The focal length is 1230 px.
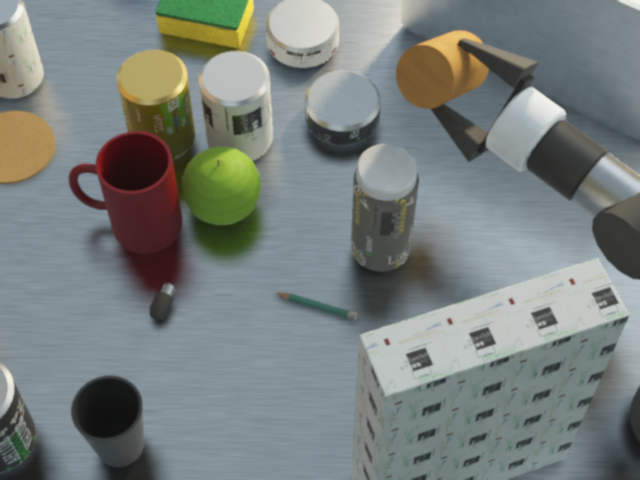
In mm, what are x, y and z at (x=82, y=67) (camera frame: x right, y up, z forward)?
(-277, 201, 1440)

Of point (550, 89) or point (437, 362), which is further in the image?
point (550, 89)

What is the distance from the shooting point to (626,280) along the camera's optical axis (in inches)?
50.81

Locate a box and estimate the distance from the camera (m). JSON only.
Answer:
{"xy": [485, 380], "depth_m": 0.943}

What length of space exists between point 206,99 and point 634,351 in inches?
20.05

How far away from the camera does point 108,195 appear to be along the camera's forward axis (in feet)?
4.037

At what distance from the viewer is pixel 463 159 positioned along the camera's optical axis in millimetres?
1371

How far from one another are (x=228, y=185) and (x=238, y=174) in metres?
0.016

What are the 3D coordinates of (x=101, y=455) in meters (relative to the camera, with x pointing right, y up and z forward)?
(-0.204, -0.202, 1.155)

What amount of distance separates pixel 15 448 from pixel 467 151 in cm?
51.2

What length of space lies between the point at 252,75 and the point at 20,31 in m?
0.263

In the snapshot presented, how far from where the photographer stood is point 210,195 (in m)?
1.268

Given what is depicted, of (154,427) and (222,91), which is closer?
(154,427)

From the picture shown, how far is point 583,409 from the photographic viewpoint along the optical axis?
3.551 feet

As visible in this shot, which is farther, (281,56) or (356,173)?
(281,56)

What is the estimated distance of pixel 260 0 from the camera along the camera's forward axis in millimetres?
1494

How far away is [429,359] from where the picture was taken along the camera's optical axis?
36.05 inches

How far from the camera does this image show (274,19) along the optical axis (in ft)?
4.698
